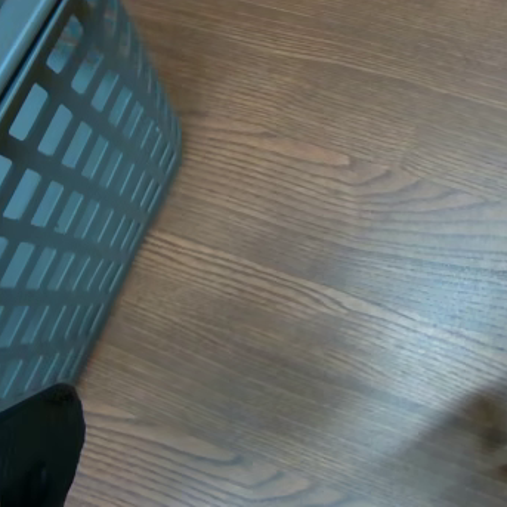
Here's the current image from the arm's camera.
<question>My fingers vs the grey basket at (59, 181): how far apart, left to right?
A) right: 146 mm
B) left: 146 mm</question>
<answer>B</answer>
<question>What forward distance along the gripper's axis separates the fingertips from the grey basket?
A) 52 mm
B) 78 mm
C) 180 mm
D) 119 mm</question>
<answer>C</answer>
